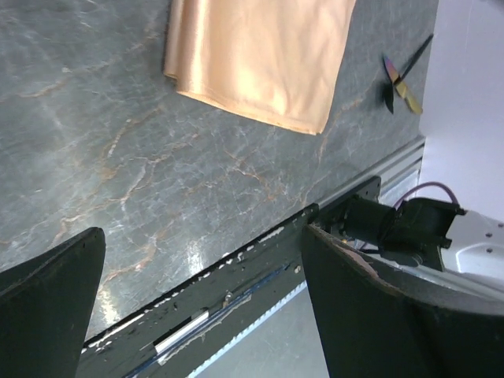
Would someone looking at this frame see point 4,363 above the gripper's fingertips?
No.

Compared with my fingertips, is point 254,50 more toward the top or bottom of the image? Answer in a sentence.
Point 254,50 is nearer the top of the image than the fingertips.

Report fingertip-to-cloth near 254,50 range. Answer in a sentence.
The straight-line distance between the gripper tips and the cloth near 254,50 is 22.9 centimetres.

